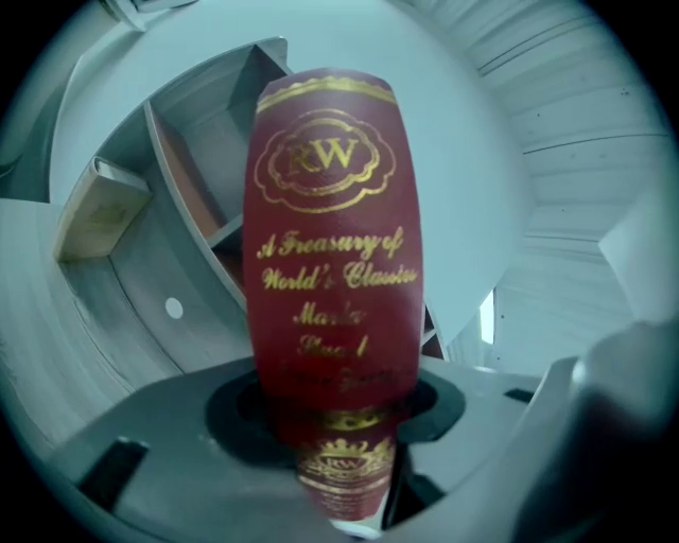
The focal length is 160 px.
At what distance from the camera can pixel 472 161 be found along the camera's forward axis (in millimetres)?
406

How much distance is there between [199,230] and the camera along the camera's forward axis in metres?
0.146

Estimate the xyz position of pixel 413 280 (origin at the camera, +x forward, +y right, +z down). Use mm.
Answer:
(55, 27, 3)

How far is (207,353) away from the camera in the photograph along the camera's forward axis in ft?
0.933

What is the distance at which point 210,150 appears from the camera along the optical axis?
22.6 cm

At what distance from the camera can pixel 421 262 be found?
0.180 ft

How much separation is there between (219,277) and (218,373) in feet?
0.433

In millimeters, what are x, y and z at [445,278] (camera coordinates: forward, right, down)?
(429, 317, 19)

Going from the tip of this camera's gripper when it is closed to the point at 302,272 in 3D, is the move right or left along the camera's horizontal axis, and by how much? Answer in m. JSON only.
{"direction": "left", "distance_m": 0.020}

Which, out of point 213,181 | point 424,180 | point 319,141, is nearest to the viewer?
point 319,141

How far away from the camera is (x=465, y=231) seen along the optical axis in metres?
0.430

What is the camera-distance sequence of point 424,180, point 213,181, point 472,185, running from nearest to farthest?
1. point 213,181
2. point 424,180
3. point 472,185

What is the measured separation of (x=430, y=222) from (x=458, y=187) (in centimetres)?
19.0

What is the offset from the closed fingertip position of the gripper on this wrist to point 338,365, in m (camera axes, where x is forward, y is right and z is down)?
(-0.054, -0.008, -0.018)

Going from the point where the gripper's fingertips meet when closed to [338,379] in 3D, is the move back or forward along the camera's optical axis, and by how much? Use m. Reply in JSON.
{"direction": "back", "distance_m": 0.053}

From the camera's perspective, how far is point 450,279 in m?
0.438

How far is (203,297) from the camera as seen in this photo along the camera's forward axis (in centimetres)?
27.2

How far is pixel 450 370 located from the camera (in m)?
0.062

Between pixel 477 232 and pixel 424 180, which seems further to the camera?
pixel 477 232

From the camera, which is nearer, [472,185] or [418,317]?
[418,317]

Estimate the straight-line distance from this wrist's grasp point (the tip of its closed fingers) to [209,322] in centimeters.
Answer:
33.9

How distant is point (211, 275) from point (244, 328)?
13.0 cm

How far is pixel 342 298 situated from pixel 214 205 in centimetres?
33.9

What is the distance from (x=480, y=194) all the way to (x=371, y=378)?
70.3 centimetres

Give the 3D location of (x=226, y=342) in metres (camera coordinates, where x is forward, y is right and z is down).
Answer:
(0.295, -0.250, 0.155)

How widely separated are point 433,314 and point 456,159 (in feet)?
1.657

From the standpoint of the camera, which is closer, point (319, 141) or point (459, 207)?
point (319, 141)
